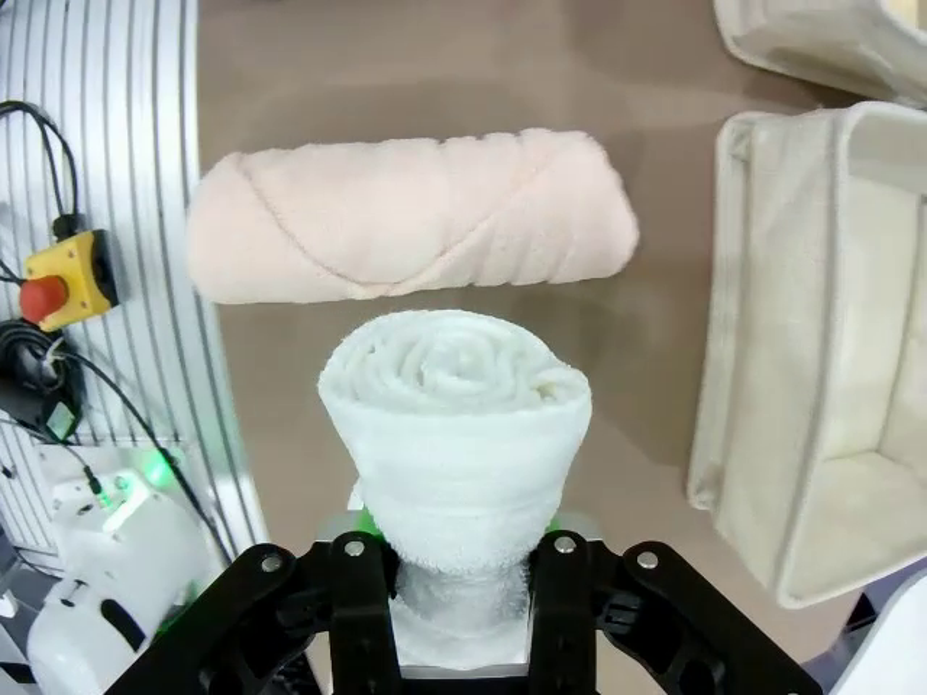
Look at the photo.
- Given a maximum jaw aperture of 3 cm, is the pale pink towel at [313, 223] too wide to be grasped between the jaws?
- Yes
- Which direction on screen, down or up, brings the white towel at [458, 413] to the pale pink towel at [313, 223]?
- Up
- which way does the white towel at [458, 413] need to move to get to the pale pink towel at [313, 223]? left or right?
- Left
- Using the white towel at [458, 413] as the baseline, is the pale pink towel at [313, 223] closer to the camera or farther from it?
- Farther
